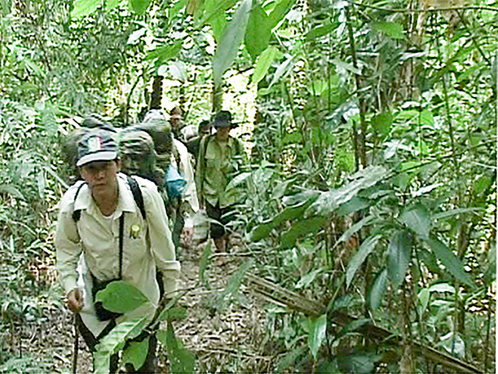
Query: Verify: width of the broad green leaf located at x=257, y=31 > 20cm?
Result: No.
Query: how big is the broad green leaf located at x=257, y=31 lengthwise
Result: About 18cm, I think.
